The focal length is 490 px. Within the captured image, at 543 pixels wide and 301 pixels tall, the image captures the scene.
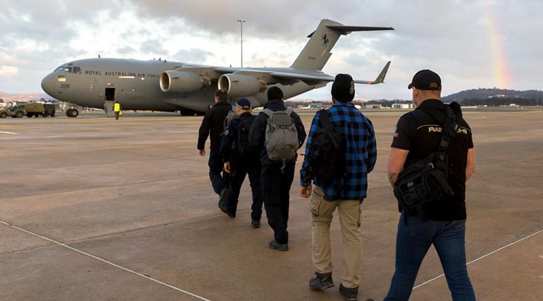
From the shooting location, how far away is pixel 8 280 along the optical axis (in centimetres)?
385

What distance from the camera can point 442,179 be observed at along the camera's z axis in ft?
9.27

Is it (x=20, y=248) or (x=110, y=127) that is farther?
(x=110, y=127)

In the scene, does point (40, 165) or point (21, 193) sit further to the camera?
point (40, 165)

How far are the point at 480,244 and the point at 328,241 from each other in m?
1.90

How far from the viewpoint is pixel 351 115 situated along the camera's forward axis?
3.76 metres

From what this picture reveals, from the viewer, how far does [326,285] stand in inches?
148

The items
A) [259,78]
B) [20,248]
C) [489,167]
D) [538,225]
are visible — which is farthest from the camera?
[259,78]

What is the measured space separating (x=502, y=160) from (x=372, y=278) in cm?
844

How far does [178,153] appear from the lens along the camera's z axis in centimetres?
1250

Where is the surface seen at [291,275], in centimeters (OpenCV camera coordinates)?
(17, 104, 411)

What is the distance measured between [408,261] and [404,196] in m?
0.44

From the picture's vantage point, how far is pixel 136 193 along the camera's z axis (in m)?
7.41

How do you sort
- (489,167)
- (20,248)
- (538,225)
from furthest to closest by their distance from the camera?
(489,167), (538,225), (20,248)

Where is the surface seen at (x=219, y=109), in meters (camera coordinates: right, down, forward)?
(-0.71, -0.56, 6.75)

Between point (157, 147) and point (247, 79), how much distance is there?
64.6ft

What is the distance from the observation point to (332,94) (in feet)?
12.5

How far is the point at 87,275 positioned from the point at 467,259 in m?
3.26

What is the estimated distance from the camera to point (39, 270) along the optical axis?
13.4 feet

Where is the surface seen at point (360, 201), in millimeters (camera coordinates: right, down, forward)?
(673, 384, 3754)

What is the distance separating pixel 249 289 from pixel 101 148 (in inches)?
422

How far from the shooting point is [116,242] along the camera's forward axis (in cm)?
493

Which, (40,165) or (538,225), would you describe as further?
(40,165)
